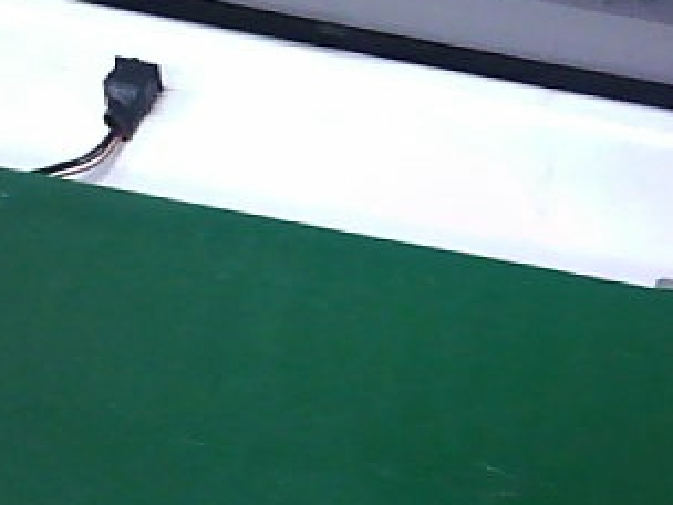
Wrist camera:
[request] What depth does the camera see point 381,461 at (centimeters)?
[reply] 31.6 centimeters
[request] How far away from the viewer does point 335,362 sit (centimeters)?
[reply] 33.8 centimeters
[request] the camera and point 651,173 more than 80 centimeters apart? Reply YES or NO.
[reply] NO
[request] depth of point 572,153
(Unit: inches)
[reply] 19.8 inches
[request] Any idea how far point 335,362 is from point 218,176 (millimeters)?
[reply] 173 millimeters
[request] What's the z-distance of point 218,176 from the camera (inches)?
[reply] 19.3 inches
